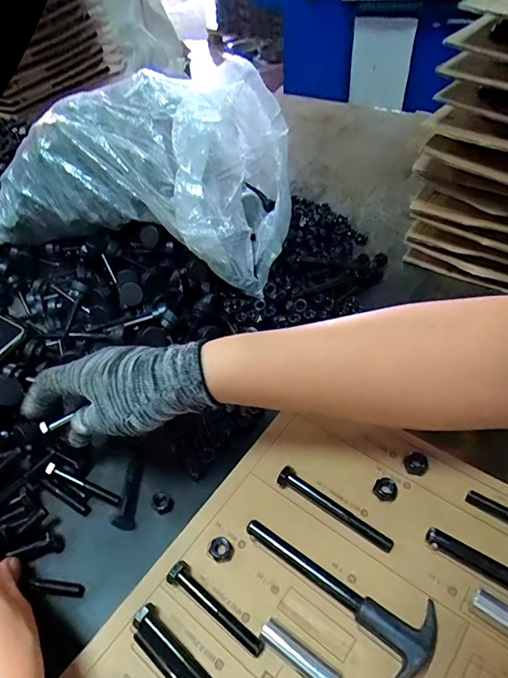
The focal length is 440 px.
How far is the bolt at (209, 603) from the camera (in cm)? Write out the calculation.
Edge pixels: (171, 567), (259, 655)
Actual size ≈ 8.3 cm
Apparent size = √((259 - 171)² + (655 - 567)²) = 124 px
Distance from the camera = focal length × actual size / apparent size = 440 × 8.3 / 124 = 29.5 cm
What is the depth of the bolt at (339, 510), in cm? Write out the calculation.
Edge pixels: (279, 472), (389, 552)
Actual size ≈ 10.1 cm
Apparent size = √((389 - 279)² + (552 - 472)²) = 136 px
Distance from the camera = focal length × actual size / apparent size = 440 × 10.1 / 136 = 32.7 cm
